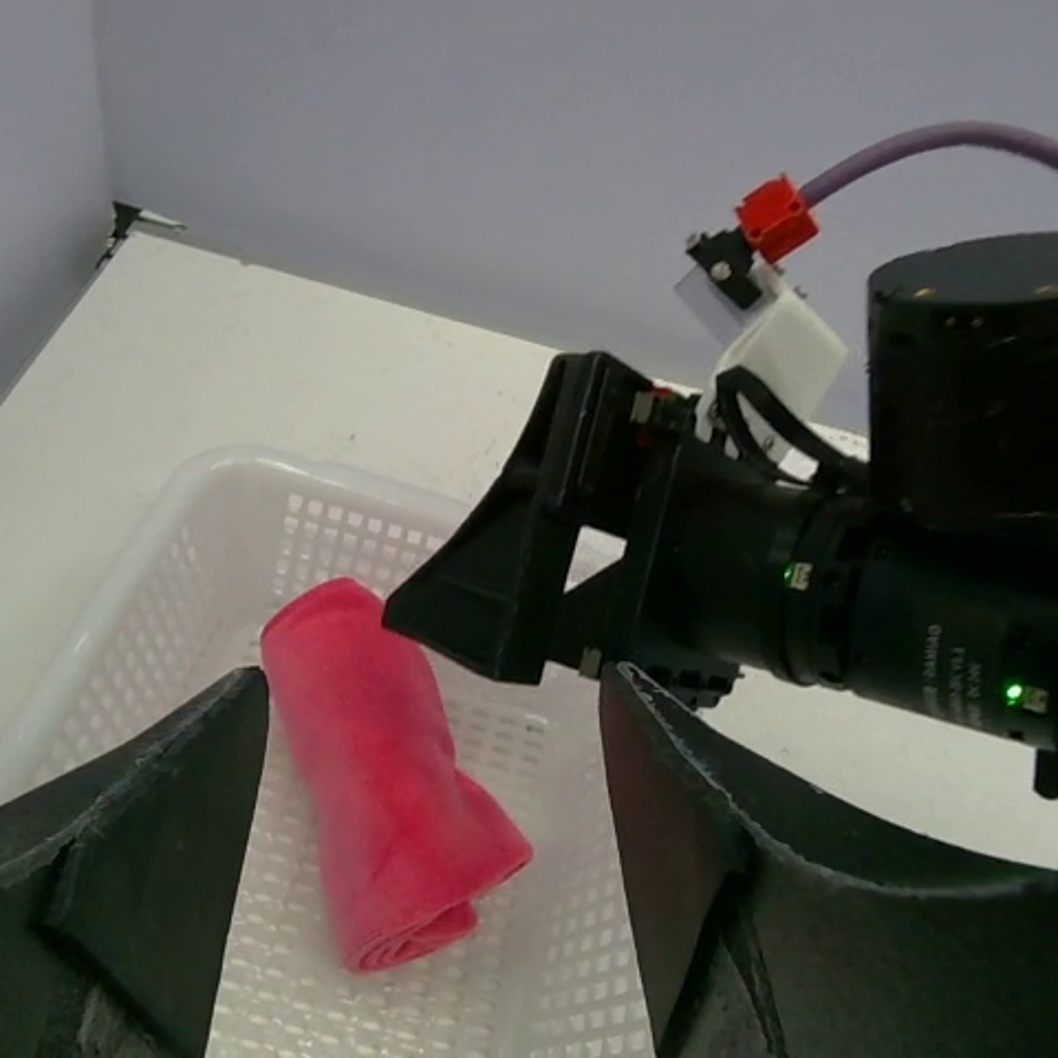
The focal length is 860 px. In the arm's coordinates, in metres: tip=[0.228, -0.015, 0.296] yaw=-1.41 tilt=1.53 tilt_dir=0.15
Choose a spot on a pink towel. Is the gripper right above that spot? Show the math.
Pink towel: pixel (417, 843)
Going straight down, the gripper lands at: (310, 1014)
Offset right in the picture ~ 0.030 m
Offset up in the picture ~ 0.049 m
Picture right, in the arm's axes = (cos(yaw), sin(yaw)) = (cos(-1.41), sin(-1.41)) = (0.160, -0.987)
Picture up, in the arm's axes = (-sin(yaw), cos(yaw)) = (0.987, 0.160)
Move = offset right * picture right + offset up * picture up = 0.030 * (0.160, -0.987) + 0.049 * (0.987, 0.160) = (0.053, -0.022) m
Target = tip + move = (0.228, -0.015) + (0.053, -0.022) = (0.281, -0.037) m
Distance to move = sqrt(0.053**2 + (-0.022)**2) = 0.057 m
Lined up (within 0.02 m)? 0.057 >= 0.02, so no
